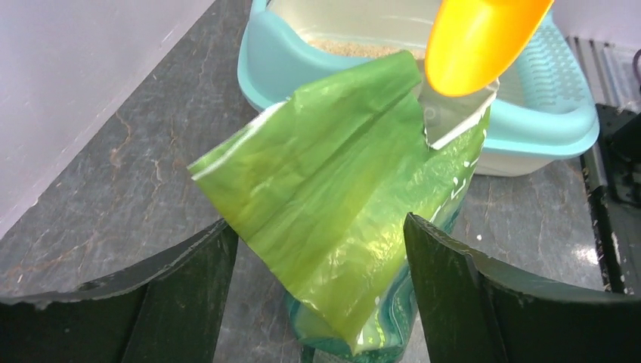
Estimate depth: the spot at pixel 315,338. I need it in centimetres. About 20.6 cm
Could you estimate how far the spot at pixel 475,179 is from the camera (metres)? About 0.464 m
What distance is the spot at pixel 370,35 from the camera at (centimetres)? About 61.0 cm
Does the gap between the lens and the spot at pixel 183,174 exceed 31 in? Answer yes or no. No
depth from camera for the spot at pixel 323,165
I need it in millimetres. About 144 mm
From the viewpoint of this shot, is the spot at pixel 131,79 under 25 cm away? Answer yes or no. No
